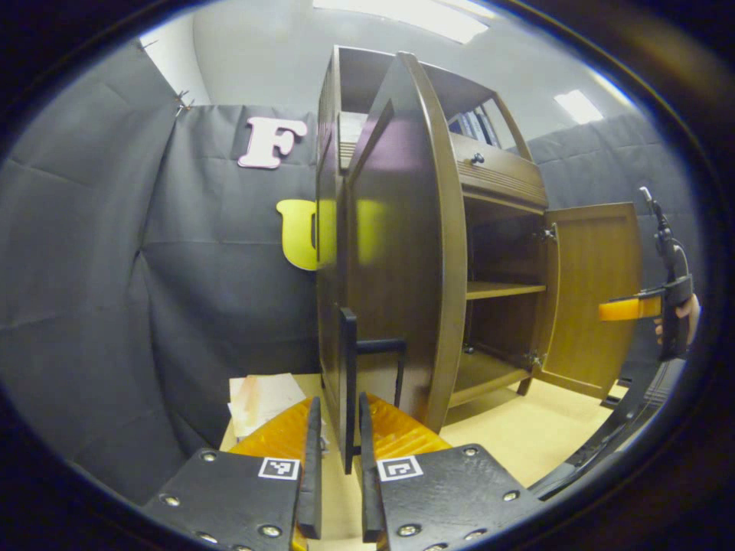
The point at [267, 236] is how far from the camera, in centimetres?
roughly 16.3 cm

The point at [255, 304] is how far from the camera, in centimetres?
roughly 16.2 cm

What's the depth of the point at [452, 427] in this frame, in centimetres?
roughly 9.5 cm

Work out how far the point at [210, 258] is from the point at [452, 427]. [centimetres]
roughly 19.2 cm

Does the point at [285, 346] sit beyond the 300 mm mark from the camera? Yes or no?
no

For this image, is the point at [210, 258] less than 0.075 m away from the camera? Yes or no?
no

